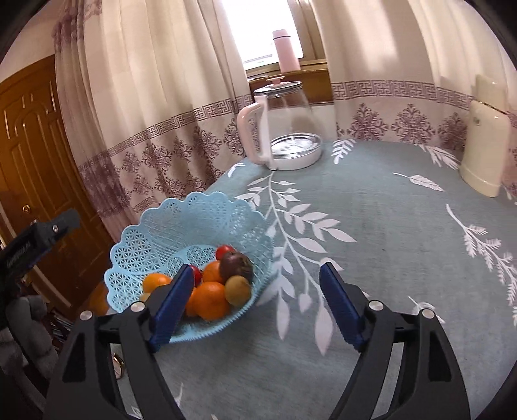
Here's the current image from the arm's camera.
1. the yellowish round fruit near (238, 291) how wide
Close to 2.7 cm.
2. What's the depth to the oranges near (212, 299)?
Roughly 17.0 cm.
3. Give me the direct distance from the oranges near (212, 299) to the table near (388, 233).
Looks like 23.2 cm.
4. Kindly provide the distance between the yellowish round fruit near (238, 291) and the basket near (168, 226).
Estimated: 17.6 cm.
